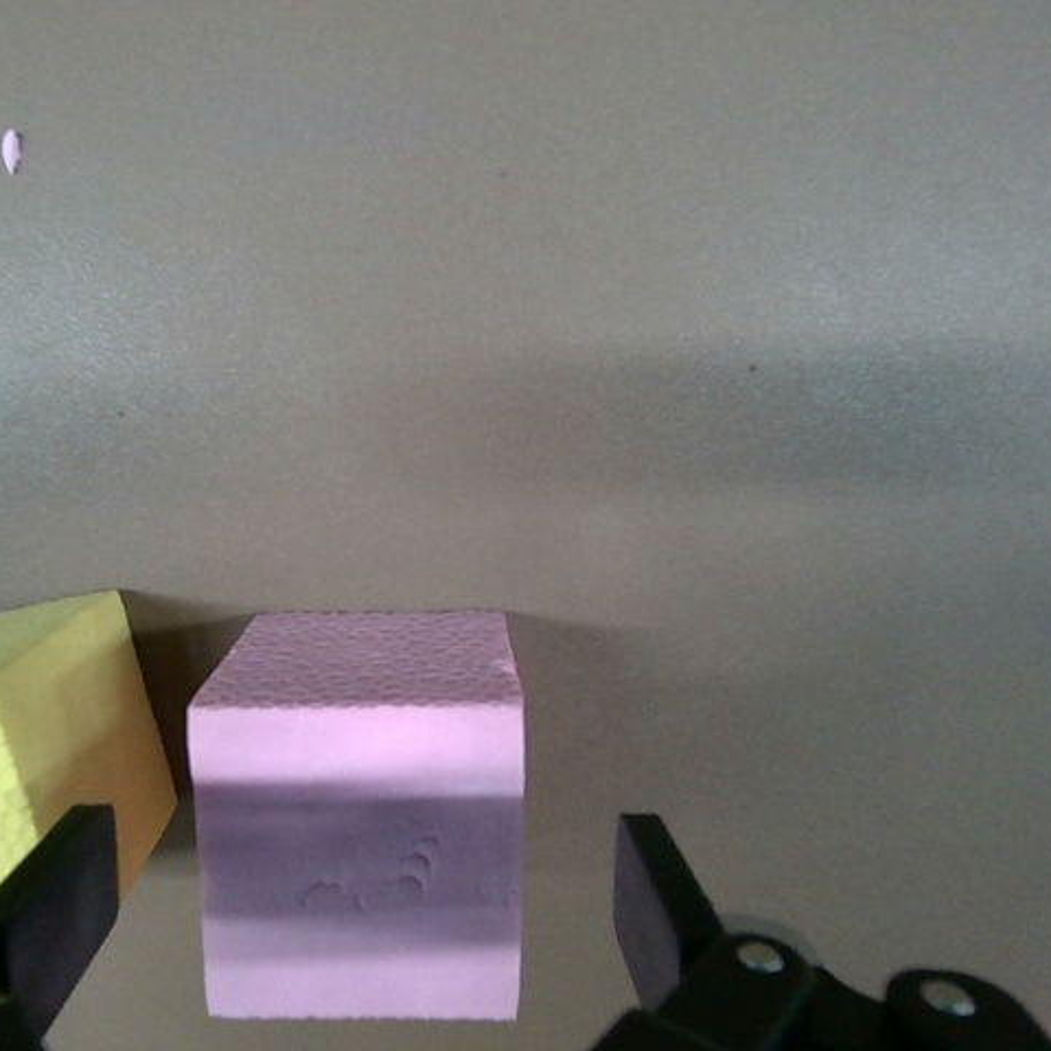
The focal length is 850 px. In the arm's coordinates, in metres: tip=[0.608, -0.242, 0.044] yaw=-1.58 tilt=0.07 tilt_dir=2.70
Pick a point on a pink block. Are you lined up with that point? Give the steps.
Pink block: pixel (357, 738)
Spot straight below the gripper: (367, 855)
Gap right in the picture ≈ 0.000 m
Gap up in the picture ≈ 0.028 m
Picture right, in the arm's axes = (cos(yaw), sin(yaw)) = (cos(-1.58), sin(-1.58)) = (-0.009, -1.000)
Picture up, in the arm's axes = (-sin(yaw), cos(yaw)) = (1.000, -0.009)
Move = gap right × picture right + gap up × picture up = 0.000 × (-0.009, -1.000) + 0.028 × (1.000, -0.009) = (0.028, 0.000) m
Goal = tip + move = (0.608, -0.242) + (0.028, 0.000) = (0.636, -0.242) m
Distance to move = √(0.028² + 0.000²) = 0.028 m
Lined up (within 0.02 m)? 0.028 ≥ 0.02, so no
